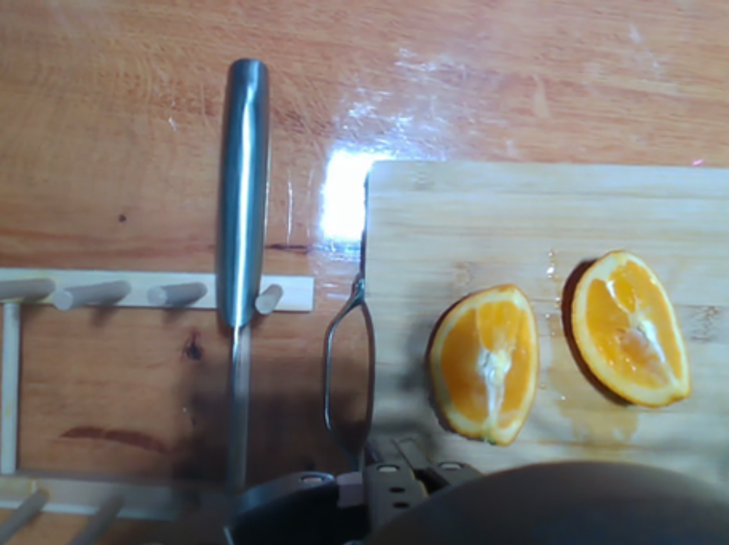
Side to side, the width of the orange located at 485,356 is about 5.4 cm.
